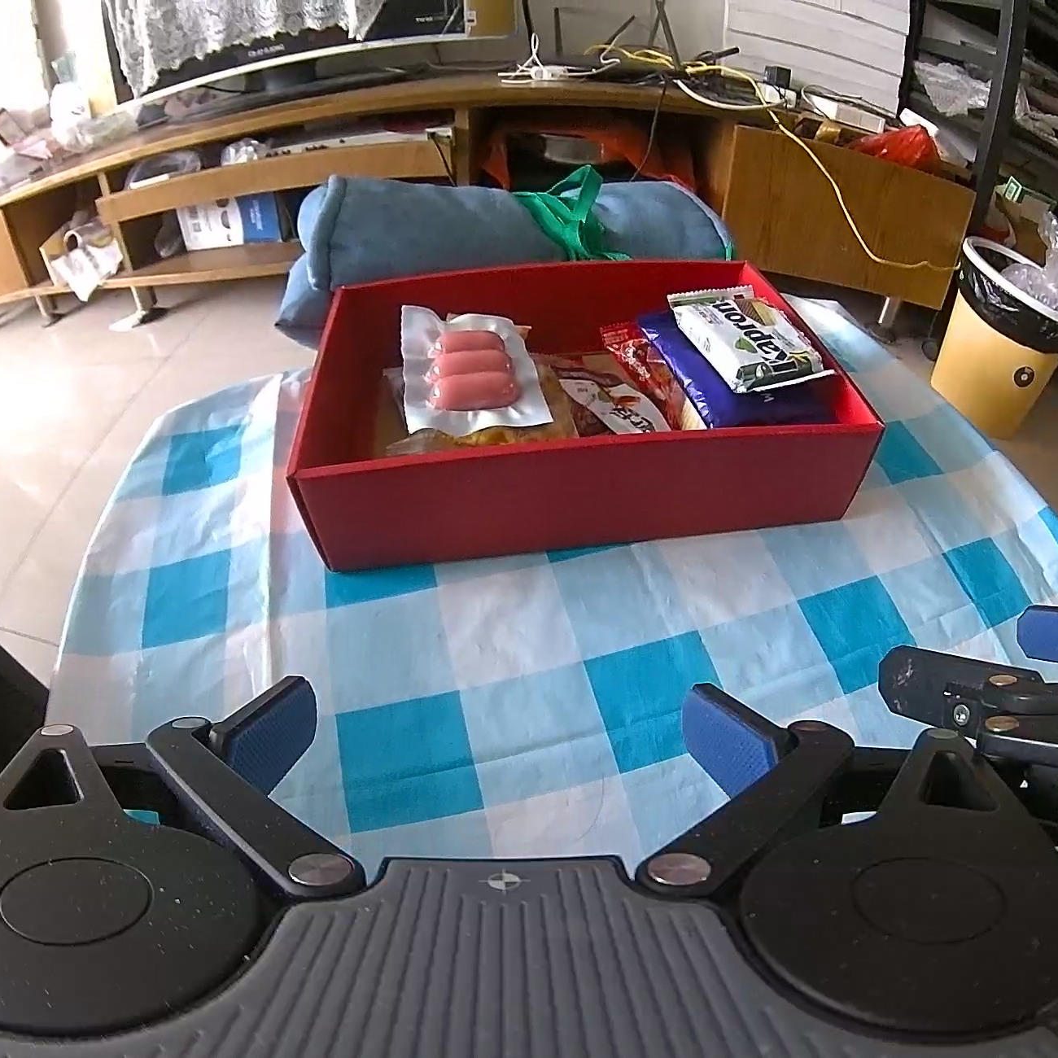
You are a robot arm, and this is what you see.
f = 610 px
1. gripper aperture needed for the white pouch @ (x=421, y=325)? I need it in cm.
roughly 6.8 cm
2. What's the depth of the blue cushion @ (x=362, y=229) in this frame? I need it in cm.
roughly 37.1 cm
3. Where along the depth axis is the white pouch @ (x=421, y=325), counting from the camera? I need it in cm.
roughly 30.5 cm
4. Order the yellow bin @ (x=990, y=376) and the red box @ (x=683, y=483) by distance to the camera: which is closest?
the red box
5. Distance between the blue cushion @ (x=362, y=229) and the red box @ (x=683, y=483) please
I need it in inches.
roughly 11.0 in
